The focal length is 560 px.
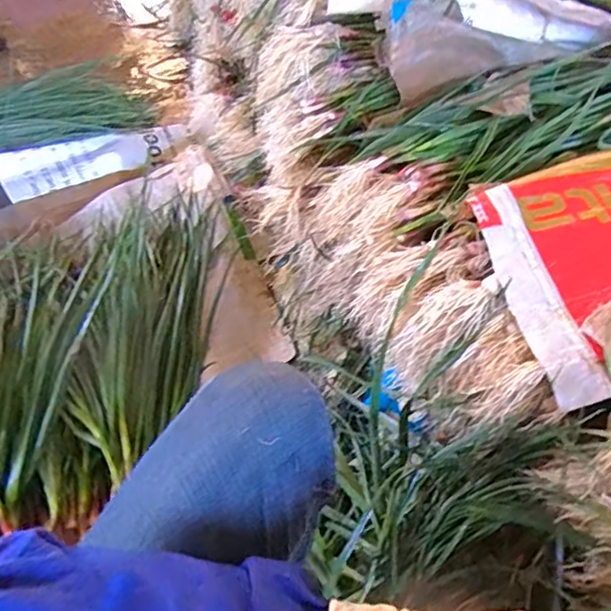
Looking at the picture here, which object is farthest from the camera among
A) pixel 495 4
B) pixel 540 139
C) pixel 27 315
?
pixel 27 315

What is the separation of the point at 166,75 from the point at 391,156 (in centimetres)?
94.5

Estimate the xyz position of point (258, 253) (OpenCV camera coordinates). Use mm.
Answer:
(-84, -94, 1019)

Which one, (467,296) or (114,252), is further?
(114,252)

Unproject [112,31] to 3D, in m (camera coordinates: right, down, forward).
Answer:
(-0.570, -0.810, 1.641)

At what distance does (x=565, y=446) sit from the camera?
541 millimetres

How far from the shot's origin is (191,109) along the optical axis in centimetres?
132.1

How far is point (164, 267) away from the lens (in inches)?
39.90

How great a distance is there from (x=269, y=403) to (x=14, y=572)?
194 mm

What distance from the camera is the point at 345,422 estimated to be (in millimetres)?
826

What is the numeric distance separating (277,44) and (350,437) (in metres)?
0.645

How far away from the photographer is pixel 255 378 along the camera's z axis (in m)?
0.473

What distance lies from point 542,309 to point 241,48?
83.0cm

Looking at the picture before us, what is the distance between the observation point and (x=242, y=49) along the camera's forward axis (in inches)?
42.88

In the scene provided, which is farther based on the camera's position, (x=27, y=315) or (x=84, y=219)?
(x=84, y=219)

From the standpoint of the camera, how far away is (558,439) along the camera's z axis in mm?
549

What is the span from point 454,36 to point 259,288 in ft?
1.752

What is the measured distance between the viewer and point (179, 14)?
148.1 centimetres

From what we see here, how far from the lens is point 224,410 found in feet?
1.493

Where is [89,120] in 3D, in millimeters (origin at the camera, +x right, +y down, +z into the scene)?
(-444, -383, 1167)

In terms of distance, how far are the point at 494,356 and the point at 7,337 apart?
0.802m

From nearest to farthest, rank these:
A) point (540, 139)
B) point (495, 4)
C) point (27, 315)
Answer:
point (540, 139) → point (495, 4) → point (27, 315)

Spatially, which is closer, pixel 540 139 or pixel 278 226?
pixel 540 139
